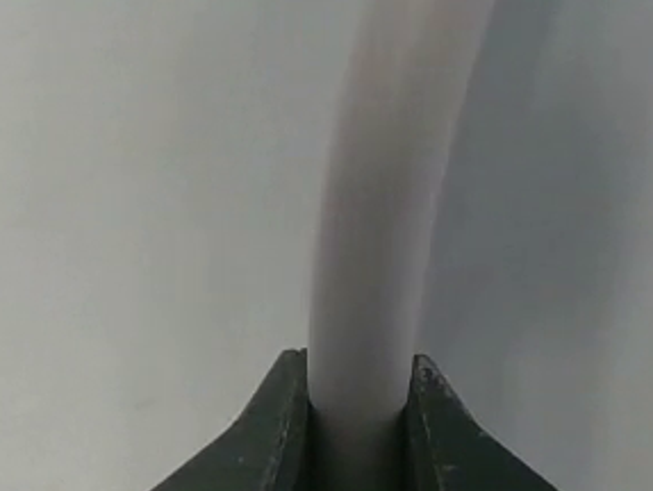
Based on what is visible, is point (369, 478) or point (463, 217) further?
point (463, 217)

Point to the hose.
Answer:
(392, 130)

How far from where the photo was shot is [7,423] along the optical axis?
0.191m

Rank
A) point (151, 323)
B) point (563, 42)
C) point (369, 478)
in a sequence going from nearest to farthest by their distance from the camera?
point (369, 478) < point (563, 42) < point (151, 323)

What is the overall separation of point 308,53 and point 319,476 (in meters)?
0.074

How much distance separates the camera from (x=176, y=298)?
0.172m

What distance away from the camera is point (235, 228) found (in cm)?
16.6

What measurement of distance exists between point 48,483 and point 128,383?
33mm

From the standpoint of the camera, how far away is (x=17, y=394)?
18.8 centimetres

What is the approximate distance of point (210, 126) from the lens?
0.163 m

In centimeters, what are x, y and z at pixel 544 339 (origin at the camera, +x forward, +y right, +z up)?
(15.2, 3.8, -1.6)

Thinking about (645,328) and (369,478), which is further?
(645,328)

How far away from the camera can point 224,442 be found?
0.337ft

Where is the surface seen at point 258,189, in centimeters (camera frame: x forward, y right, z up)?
(16.3, -1.2, 1.0)

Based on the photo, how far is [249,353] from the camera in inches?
6.69

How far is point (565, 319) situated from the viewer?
5.91 inches

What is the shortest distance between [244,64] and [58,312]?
64mm

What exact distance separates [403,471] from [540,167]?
0.057 metres
